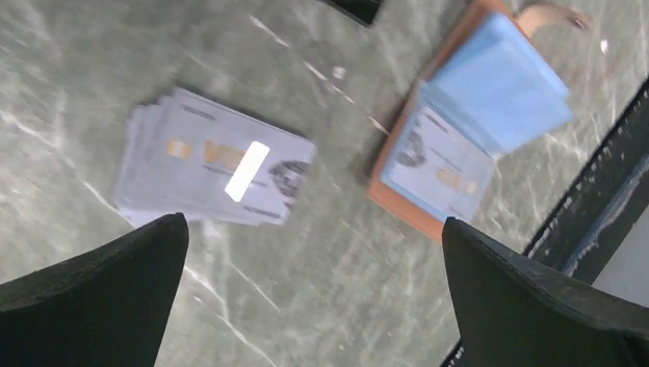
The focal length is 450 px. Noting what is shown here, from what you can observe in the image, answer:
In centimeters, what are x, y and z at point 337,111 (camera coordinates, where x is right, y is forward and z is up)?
(0.8, 27.9, 4.5)

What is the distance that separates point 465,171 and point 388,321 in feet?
0.447

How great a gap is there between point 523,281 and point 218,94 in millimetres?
195

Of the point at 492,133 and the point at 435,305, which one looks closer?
the point at 492,133

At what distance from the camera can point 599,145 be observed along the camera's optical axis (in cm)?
40.9

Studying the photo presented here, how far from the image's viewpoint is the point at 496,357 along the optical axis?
0.101 m

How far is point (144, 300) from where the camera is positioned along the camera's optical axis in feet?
0.383

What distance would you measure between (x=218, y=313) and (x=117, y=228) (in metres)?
0.088

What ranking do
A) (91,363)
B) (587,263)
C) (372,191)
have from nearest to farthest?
(91,363), (372,191), (587,263)

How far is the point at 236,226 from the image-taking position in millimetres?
276

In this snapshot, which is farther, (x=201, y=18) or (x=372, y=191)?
(x=372, y=191)

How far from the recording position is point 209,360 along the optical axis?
0.990 ft

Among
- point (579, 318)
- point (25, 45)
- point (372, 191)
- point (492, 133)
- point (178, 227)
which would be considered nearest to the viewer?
point (579, 318)

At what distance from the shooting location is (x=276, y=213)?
0.893 ft

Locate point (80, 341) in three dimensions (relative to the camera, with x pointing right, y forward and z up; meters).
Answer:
(-0.048, 0.089, -0.031)

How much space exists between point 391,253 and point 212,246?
0.135m

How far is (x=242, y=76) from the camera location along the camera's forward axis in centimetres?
24.7

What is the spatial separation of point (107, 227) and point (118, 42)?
0.098m

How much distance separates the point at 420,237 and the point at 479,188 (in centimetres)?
5.8

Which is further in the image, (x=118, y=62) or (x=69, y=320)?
(x=118, y=62)

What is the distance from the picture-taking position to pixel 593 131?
0.393 m

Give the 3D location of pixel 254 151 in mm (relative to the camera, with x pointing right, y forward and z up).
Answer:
(-39, 253, 18)

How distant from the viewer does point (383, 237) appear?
1.082ft
